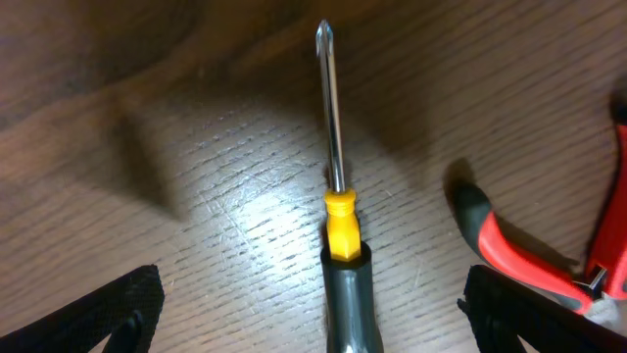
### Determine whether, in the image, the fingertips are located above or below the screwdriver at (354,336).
Above

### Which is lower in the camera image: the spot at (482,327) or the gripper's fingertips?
The spot at (482,327)

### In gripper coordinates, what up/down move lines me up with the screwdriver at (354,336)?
1.2 in down

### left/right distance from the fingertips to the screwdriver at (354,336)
0.6 in to the right

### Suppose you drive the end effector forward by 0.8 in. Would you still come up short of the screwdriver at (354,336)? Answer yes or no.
No

